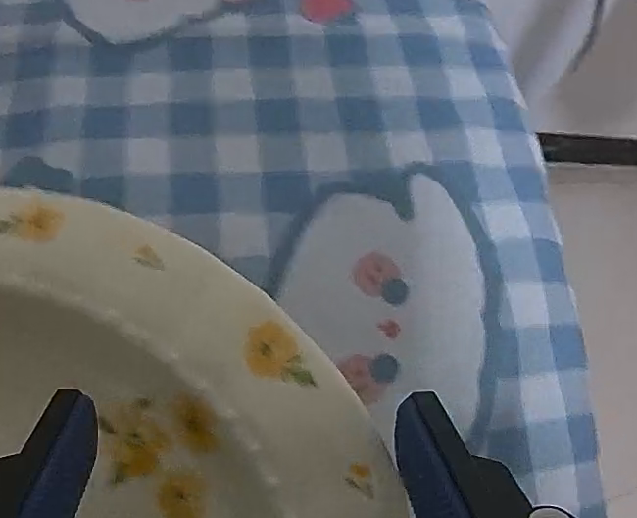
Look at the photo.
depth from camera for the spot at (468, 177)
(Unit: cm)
The spot at (468, 177) sits about 20.1 centimeters away.

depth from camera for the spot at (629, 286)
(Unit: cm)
The spot at (629, 286) sits about 105.3 centimeters away.

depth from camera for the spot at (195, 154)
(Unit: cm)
The spot at (195, 154) sits about 19.0 centimeters away.

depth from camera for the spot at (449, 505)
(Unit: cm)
The spot at (449, 505) sits about 8.9 centimeters away.

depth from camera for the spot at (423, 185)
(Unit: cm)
The spot at (423, 185) sits about 19.6 centimeters away.

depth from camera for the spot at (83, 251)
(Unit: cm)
The spot at (83, 251) sits about 13.1 centimeters away.

